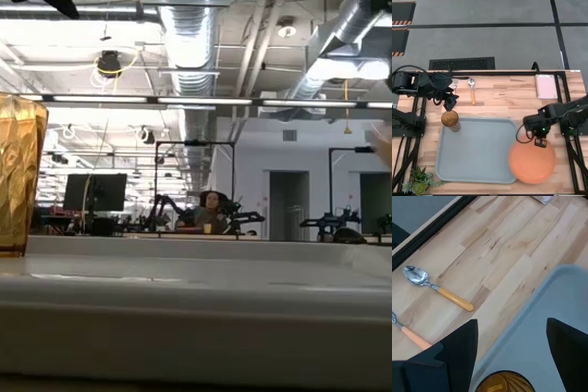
the spoon at 437,289 forward separation from the gripper tips along the gripper's pointing direction: 31.6 cm
the fork at 399,324 approach depth from the jaw tips: 25.8 cm
gripper lateral delta to the spoon at 437,289: 15.4 cm to the left
required lateral move for the fork at 399,324: left
